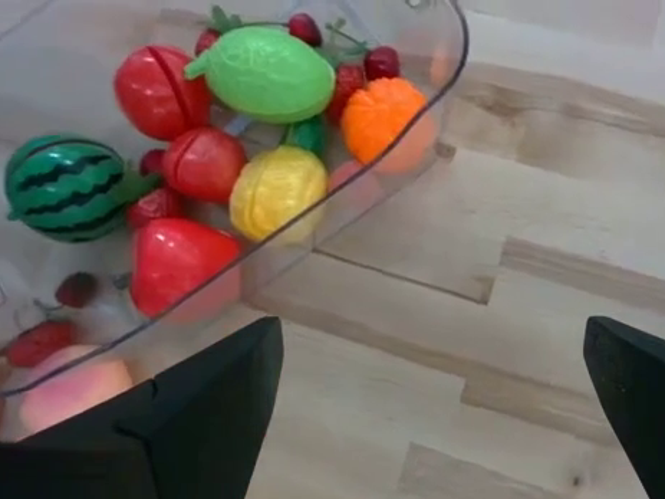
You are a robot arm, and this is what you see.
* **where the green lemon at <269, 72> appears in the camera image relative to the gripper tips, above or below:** above
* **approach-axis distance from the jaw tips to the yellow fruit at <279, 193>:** 14.8 centimeters
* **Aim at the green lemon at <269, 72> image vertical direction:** up
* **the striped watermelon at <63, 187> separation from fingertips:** 24.4 centimeters
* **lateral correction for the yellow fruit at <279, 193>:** left
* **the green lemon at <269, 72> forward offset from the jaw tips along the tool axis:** 16.1 centimeters
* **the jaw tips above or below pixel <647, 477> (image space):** above
